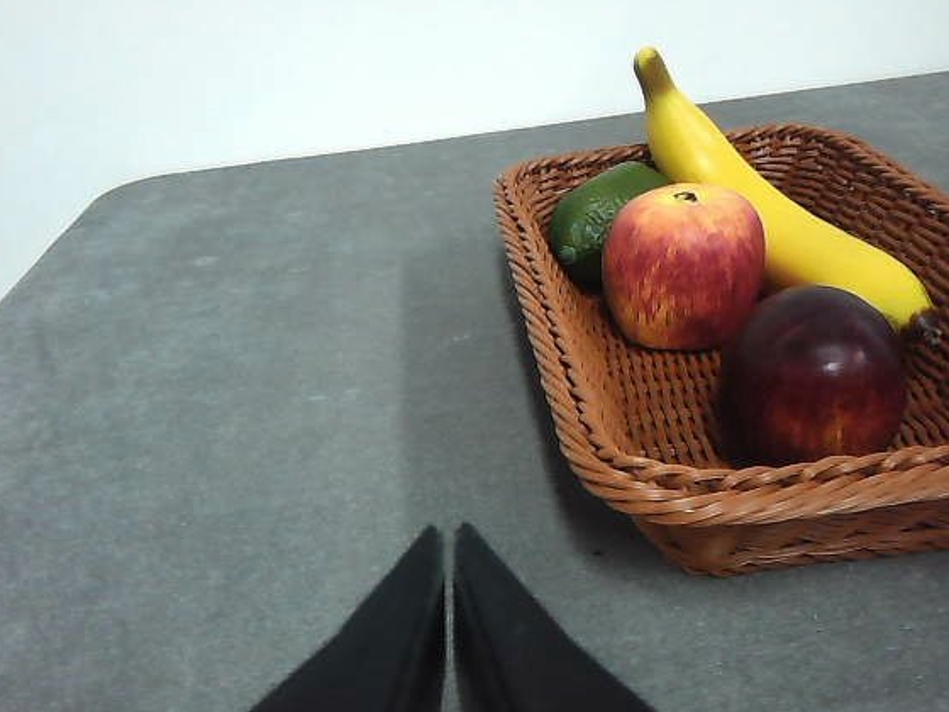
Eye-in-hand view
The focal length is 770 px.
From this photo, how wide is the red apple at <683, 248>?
65 mm

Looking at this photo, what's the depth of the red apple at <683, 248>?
314 mm

